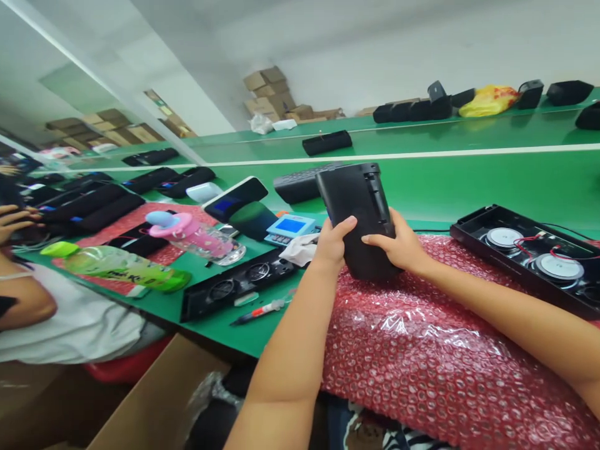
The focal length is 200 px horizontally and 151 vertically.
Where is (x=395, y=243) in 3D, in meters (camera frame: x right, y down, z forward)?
(0.121, 0.033, 0.233)

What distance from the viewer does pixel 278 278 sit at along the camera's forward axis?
432 millimetres

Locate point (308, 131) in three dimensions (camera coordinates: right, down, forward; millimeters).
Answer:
(75, -909, 1519)

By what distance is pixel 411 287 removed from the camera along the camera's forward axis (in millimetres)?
289

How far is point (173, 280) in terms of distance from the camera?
54.5cm

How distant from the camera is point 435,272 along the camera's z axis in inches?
8.17

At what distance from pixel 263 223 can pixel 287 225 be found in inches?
2.39

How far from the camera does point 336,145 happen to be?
92.3 cm

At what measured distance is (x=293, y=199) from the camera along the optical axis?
640 millimetres

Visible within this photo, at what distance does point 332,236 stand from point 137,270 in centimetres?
43.4

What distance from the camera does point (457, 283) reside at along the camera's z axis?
191 mm

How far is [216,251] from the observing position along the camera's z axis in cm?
50.9

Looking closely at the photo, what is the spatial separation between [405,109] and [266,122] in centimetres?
104.8

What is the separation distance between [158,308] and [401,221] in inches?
23.08

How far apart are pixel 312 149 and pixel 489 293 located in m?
0.981

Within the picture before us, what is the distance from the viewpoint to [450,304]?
0.242 m

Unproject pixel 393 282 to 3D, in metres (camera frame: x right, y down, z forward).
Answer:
(0.158, 0.134, 0.311)

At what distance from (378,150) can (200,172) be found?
977 mm
